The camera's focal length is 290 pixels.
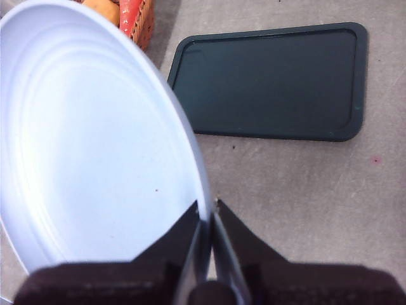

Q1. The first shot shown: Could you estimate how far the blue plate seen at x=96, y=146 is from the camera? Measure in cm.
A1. roughly 18.0 centimeters

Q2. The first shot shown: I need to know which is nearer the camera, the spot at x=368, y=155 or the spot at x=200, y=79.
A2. the spot at x=368, y=155

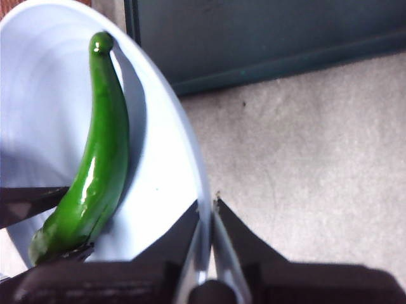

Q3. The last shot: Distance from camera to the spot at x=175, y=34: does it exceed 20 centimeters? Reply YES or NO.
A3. YES

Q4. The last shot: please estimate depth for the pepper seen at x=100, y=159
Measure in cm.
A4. roughly 14.9 centimeters

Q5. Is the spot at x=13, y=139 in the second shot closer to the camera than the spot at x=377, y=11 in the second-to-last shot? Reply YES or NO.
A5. YES

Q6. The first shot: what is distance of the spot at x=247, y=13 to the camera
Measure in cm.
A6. roughly 44.6 centimeters

